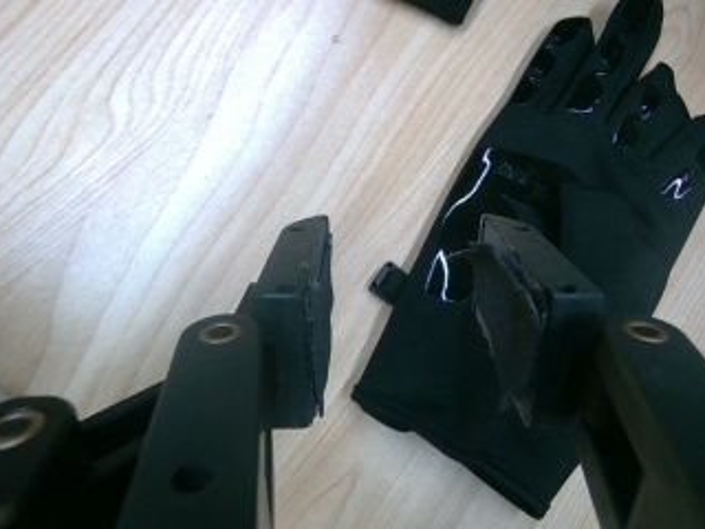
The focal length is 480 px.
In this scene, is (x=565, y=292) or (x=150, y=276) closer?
(x=565, y=292)

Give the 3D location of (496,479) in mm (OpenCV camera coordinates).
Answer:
(49, 72, 158)

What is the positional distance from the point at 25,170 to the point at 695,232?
27.3 cm

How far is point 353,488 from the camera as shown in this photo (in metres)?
0.171

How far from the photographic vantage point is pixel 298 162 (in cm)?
19.0

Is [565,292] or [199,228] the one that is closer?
[565,292]

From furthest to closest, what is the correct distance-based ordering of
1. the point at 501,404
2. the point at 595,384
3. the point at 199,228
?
the point at 199,228 → the point at 501,404 → the point at 595,384

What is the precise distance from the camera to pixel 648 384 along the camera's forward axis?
0.203ft

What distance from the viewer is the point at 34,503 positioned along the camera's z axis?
0.165ft

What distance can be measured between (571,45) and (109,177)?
0.195 metres

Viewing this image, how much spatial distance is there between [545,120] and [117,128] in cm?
16.8

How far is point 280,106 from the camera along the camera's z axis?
19.4 centimetres

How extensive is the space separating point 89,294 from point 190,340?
121mm

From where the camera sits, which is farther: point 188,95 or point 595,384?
point 188,95

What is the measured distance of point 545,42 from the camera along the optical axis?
206 millimetres

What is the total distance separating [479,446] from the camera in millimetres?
156

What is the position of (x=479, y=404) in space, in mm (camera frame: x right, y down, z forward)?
(43, 47, 160)

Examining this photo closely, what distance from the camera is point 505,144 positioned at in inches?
7.46

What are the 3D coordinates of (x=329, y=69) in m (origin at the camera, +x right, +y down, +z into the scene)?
(-0.010, -0.081, 0.199)

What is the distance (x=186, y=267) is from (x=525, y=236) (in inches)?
4.95

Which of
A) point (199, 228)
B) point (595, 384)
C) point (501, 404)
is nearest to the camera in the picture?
point (595, 384)

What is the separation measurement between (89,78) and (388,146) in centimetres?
11.9

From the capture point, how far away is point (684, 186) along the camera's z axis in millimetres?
193
